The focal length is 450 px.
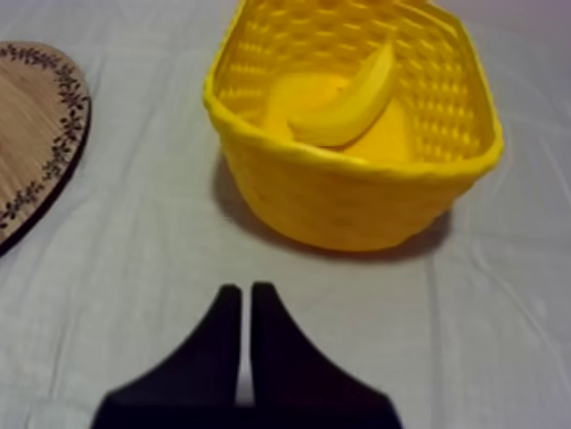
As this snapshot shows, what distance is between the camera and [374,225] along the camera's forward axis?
26.1 centimetres

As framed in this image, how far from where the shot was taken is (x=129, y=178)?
12.41 inches

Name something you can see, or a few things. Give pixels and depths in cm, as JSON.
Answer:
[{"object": "yellow basket", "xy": [347, 205], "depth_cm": 24.3}]

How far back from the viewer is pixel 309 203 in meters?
0.248

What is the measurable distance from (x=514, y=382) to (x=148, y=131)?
0.335 metres

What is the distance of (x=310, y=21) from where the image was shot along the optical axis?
1.183 ft

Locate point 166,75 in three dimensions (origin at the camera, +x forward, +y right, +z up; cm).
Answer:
(38.9, -10.9, 12.9)

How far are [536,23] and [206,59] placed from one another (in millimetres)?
468

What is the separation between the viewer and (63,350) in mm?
235

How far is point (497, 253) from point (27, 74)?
1.470ft

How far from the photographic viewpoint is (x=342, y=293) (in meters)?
0.283

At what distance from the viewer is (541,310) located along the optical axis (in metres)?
0.292

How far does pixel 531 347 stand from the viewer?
274 mm

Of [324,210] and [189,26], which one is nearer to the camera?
[324,210]

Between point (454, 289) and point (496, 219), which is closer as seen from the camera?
point (454, 289)

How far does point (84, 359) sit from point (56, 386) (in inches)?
0.97

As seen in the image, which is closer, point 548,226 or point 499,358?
point 499,358

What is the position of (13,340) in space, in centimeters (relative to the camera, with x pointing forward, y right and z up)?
(23.1, -17.0, -7.9)
